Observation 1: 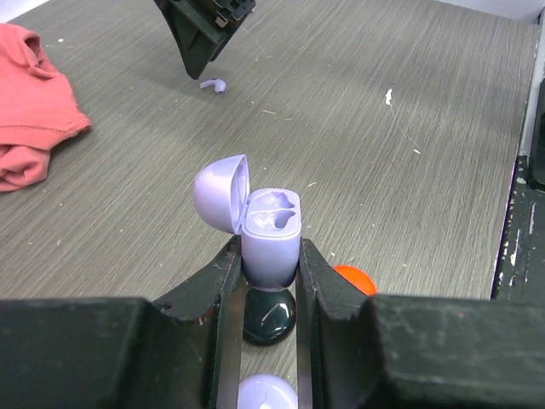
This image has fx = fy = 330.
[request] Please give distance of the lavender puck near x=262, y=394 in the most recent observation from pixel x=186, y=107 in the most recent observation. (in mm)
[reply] 310
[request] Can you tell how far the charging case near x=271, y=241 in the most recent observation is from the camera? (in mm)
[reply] 108
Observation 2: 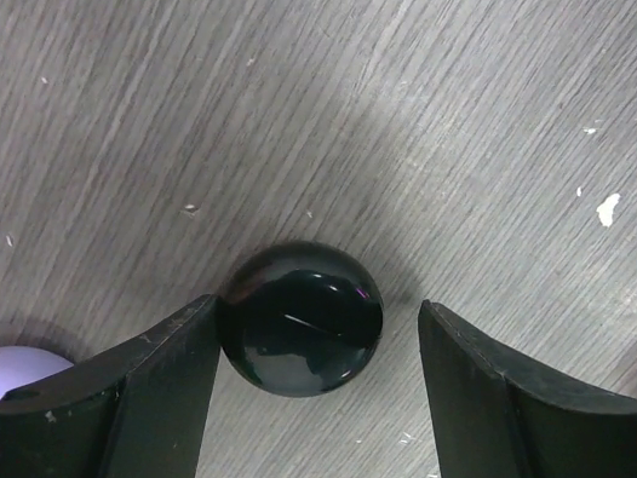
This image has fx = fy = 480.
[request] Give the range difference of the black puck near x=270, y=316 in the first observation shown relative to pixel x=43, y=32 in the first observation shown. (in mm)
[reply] -239
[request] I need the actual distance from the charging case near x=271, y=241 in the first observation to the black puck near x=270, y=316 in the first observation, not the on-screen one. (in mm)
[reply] 145
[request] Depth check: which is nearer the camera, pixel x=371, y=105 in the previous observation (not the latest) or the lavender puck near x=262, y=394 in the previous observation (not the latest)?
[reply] lavender puck near x=262, y=394 in the previous observation (not the latest)
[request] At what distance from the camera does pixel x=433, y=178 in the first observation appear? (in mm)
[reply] 335
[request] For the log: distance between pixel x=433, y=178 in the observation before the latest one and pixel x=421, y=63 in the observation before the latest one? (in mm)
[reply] 202
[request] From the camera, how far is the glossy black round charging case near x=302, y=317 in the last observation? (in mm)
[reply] 134
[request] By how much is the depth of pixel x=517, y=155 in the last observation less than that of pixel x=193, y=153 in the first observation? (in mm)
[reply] 207
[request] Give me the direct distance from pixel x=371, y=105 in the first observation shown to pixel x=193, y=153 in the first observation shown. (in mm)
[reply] 216
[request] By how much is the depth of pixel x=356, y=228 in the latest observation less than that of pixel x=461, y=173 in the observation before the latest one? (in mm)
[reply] 194
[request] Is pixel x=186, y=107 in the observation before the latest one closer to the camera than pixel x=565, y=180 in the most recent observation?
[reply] No.
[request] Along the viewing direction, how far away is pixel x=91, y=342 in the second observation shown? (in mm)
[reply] 152
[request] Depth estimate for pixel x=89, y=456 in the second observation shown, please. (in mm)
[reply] 65
